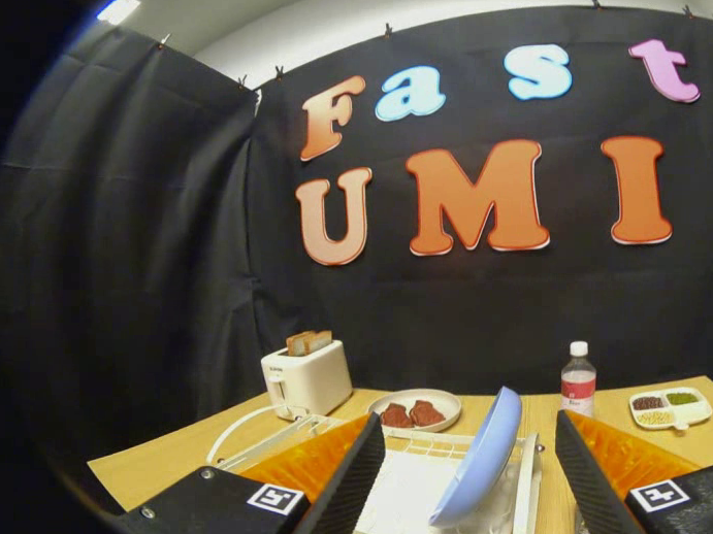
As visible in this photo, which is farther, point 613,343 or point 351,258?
point 351,258

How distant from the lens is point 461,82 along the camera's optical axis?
2.641 feet

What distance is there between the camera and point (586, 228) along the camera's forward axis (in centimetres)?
61.8

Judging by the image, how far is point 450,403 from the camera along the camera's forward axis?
0.623 metres

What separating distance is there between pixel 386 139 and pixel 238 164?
0.600 m

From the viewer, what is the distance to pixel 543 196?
2.213 ft

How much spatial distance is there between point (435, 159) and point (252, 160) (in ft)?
2.495

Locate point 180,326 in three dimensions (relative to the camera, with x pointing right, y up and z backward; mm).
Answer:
(-592, -201, -977)

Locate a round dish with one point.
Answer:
(416, 409)

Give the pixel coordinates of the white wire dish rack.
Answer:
(526, 512)

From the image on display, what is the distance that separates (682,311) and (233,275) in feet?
4.342

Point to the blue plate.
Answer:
(480, 455)

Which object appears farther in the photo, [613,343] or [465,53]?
[465,53]

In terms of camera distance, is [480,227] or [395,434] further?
[480,227]

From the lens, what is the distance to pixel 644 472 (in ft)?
0.177

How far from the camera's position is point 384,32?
1.025 m

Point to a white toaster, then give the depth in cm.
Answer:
[306,376], 63.8 cm

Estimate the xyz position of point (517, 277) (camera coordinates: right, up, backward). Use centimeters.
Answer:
(36.1, -2.7, -70.1)

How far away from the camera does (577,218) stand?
0.630 m

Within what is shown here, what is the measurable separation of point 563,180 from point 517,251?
0.225 metres

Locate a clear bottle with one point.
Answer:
[577, 382]

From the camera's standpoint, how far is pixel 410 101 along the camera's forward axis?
2.912ft
